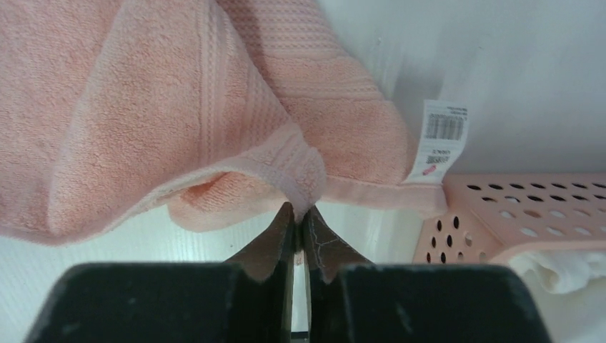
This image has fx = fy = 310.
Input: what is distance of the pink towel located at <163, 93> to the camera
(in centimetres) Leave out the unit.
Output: 15.7
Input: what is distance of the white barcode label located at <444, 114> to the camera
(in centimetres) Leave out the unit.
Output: 16.6
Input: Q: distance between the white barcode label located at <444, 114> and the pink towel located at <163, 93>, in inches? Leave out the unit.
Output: 5.8
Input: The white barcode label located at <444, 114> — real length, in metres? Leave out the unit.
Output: 0.048
